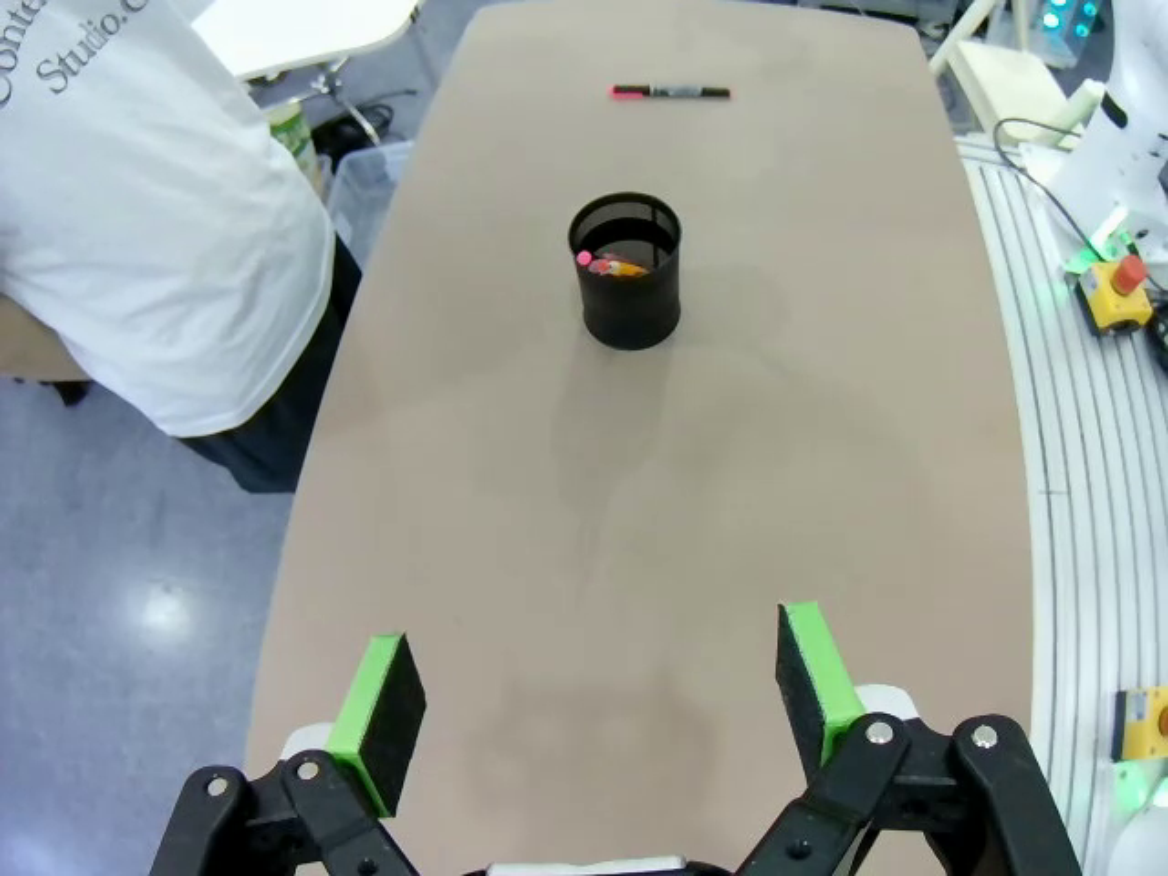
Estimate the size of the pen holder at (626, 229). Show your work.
Physical size ~ 12.4 cm
Edge pixels: (625, 194), (625, 349)
Size in pixels = 349 - 194 = 155 px
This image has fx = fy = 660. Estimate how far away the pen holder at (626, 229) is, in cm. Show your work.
Depth = focal length * physical size / size in pixels = 660 * 12.4 / 155 = 52.8 cm
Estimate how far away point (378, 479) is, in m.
0.520
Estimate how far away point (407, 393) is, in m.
0.546
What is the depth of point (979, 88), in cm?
92.0
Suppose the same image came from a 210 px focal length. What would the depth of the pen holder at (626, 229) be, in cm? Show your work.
Depth = focal length * physical size / size in pixels = 210 * 12.4 / 155 = 16.8 cm
